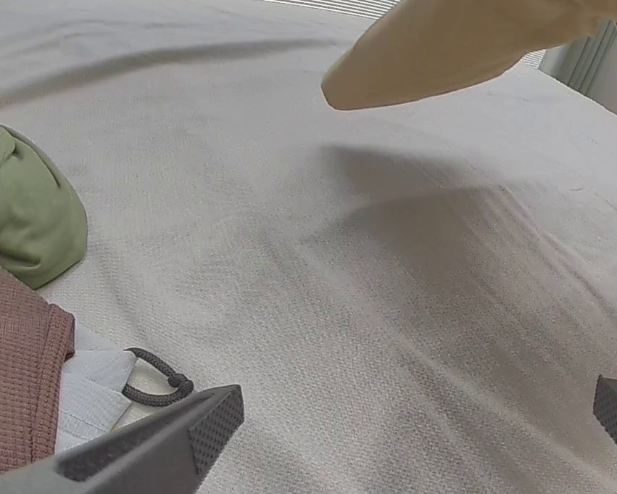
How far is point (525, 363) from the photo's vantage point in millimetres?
192

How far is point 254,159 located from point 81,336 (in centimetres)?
18.5

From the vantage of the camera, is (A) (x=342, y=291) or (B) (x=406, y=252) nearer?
(A) (x=342, y=291)

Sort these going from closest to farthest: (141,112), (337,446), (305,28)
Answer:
(337,446), (141,112), (305,28)

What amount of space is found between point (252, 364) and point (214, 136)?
8.31 inches

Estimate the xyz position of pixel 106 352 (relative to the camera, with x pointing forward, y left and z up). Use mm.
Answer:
(165, 92, -48)

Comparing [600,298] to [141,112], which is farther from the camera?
[141,112]

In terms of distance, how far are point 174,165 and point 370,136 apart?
7.61 inches

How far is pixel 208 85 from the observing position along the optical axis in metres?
0.393

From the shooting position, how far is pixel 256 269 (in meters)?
0.222

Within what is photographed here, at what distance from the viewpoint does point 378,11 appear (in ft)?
3.922

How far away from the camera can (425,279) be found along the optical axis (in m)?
0.233

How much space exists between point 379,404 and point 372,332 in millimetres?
41

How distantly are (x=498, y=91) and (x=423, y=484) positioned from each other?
2.394 feet

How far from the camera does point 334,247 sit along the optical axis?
24.4 centimetres

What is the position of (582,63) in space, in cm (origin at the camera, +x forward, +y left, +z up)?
(140.1, -134.0, 91.9)

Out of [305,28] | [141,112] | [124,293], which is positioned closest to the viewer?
[124,293]

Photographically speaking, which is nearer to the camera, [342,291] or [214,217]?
[342,291]

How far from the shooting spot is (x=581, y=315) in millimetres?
221

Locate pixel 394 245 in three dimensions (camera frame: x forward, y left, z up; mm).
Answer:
(253, -58, 1)

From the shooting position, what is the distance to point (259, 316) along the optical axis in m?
0.200

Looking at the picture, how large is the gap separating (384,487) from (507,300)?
149 mm

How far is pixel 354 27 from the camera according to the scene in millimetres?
878
